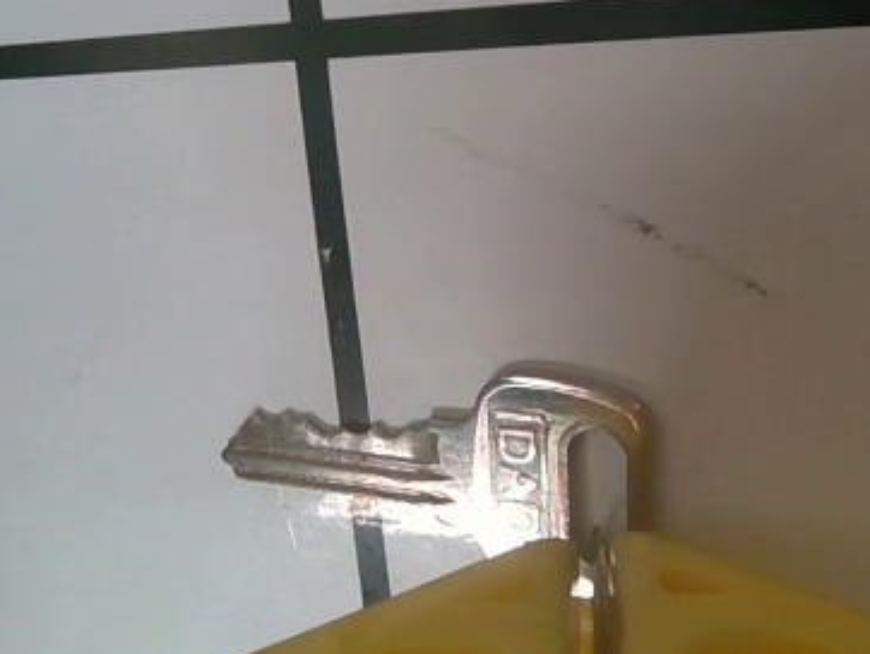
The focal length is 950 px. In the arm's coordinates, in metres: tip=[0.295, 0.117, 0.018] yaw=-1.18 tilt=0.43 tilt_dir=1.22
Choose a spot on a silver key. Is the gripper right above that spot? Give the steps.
Silver key: at (407, 453)
Going straight down, the gripper lands at: (619, 543)
Error right in the image ≈ -0.025 m
Error up in the image ≈ 0.008 m
Image right, in the arm's axes = (cos(yaw), sin(yaw)) = (cos(-1.18), sin(-1.18)) = (0.381, -0.925)
Image up, in the arm's axes = (-sin(yaw), cos(yaw)) = (0.925, 0.381)
Move = error right * image right + error up * image up = -0.025 * (0.381, -0.925) + 0.008 * (0.925, 0.381) = (-0.002, 0.026) m
Goal = tip + move = (0.295, 0.117) + (-0.002, 0.026) = (0.293, 0.143) m
Distance to move = sqrt((-0.002)^2 + 0.026^2) = 0.026 m
Lined up (within 0.02 m)? 0.026 >= 0.02, so no
